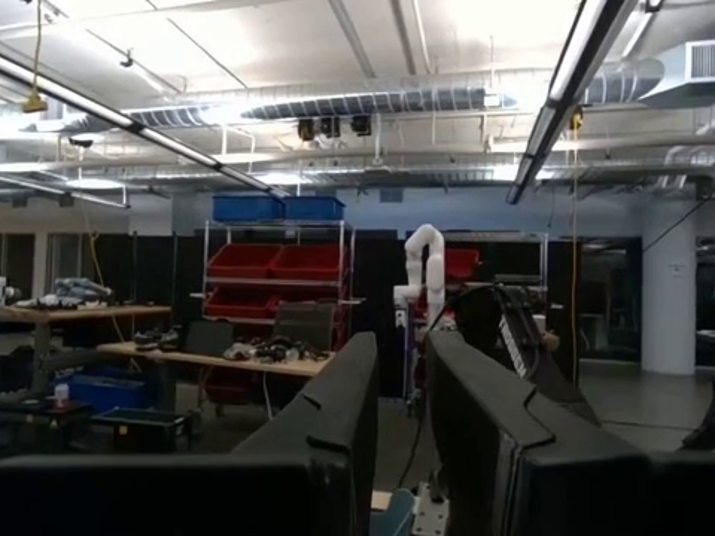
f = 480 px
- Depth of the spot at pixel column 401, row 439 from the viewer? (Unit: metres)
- Approx. 3.62 m.
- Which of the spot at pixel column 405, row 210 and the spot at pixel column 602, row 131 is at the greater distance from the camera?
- The spot at pixel column 405, row 210.
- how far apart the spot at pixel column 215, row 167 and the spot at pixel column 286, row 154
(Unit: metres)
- Approx. 0.74 m.
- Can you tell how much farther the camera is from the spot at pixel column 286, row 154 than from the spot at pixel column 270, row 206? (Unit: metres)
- Approx. 1.02 m.
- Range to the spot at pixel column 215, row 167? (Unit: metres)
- Approx. 4.90 m.
